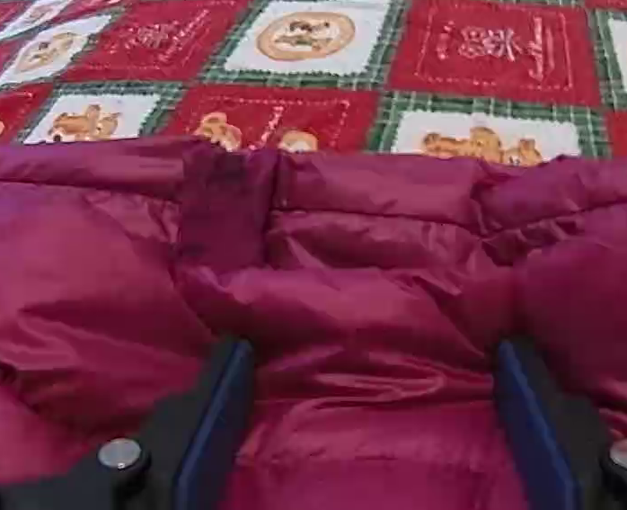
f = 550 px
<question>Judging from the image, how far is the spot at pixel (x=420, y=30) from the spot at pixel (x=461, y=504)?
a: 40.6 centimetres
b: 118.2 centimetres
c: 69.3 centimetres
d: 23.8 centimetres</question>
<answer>d</answer>
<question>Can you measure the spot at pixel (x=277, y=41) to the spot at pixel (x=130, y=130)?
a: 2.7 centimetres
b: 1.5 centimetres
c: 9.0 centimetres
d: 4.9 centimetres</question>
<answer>c</answer>
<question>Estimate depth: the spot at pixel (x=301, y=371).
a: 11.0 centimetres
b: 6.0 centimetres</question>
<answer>a</answer>
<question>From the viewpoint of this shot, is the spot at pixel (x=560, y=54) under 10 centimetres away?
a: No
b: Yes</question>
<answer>a</answer>
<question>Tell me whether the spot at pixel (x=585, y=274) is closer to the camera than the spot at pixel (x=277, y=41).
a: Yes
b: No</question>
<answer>a</answer>
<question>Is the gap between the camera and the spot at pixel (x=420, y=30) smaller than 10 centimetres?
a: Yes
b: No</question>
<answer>b</answer>
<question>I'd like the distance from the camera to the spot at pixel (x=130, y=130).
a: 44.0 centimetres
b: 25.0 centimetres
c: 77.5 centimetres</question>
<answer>b</answer>
